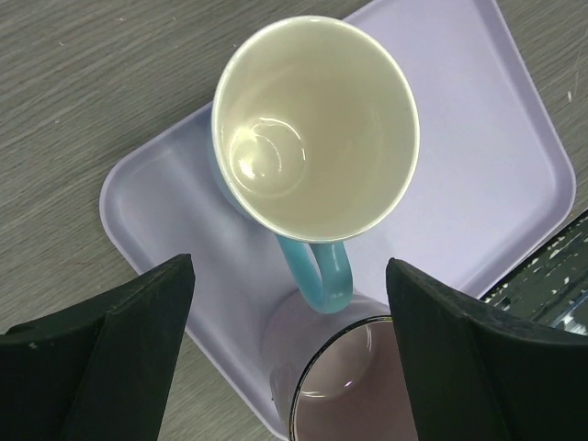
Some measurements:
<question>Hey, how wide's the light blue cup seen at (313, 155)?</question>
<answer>Around 8.1 centimetres</answer>
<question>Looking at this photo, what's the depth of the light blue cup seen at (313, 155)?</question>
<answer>Around 22.4 centimetres</answer>
